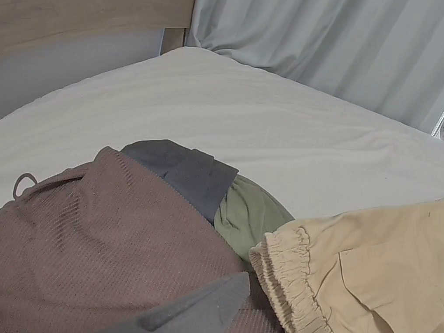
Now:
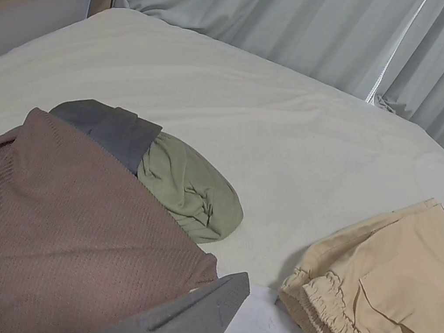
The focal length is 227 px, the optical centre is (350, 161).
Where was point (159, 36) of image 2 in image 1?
[231, 75]
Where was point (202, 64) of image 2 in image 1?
[273, 102]
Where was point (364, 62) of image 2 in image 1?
[429, 95]
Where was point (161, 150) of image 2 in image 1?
[239, 196]
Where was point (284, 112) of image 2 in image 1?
[355, 151]
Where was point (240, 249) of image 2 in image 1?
hidden
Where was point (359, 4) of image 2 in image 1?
[421, 37]
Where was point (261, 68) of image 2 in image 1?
[329, 105]
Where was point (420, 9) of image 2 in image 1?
out of view
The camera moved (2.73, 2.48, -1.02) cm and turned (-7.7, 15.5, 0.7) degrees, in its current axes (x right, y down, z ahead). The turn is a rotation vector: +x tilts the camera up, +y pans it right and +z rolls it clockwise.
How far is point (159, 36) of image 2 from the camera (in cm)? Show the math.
Same point in image 1: (231, 75)
Lens distortion: too large to triangulate
Depth: about 54.5 cm
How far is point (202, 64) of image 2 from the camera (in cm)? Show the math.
Same point in image 1: (273, 102)
Lens distortion: too large to triangulate
Depth: about 54.7 cm
